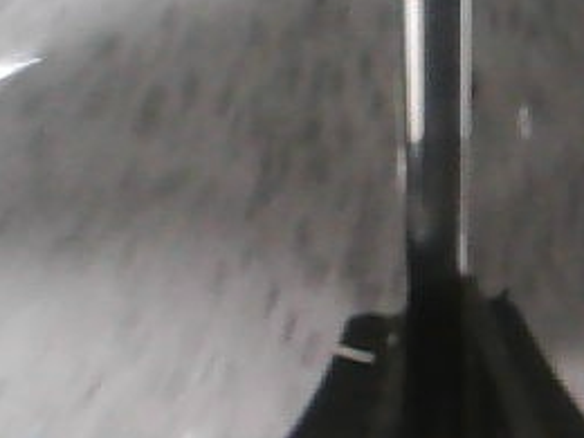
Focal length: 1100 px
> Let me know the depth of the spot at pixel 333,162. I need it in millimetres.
129 mm.
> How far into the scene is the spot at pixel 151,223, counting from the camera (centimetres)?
13.1 cm.
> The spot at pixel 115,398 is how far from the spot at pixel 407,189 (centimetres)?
4.3 cm.
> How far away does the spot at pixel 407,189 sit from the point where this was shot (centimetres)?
13.0 cm.
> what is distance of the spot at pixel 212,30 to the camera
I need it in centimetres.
12.2 cm.
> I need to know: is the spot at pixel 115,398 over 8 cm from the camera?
Yep.
